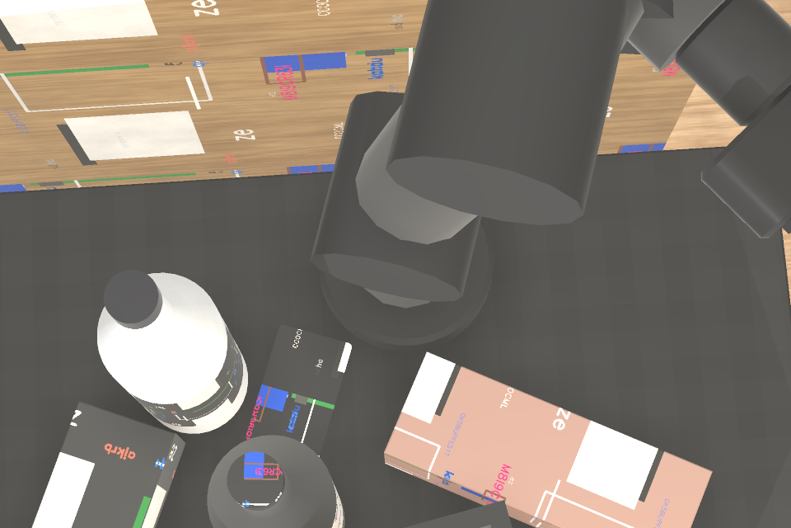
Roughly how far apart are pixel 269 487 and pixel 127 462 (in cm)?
27.1

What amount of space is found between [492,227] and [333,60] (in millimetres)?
299

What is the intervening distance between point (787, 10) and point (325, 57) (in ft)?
2.59

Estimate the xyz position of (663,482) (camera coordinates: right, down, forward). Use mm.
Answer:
(177, 144, 1183)

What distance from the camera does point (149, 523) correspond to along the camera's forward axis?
1.22 meters

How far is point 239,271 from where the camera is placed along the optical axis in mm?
1287

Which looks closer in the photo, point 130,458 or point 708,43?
point 708,43

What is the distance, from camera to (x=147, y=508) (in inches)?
47.02

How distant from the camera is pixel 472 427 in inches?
46.89

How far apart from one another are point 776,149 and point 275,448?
34.5cm

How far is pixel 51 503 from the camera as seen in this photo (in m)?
1.20

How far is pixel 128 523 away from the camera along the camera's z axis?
1.19 metres

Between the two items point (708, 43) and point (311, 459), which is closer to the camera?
point (708, 43)

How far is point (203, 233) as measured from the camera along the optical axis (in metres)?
1.29

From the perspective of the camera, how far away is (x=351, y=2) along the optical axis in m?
1.39

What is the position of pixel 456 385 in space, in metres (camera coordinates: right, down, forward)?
(0.041, 0.081, 1.197)

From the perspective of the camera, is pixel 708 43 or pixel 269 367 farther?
pixel 269 367
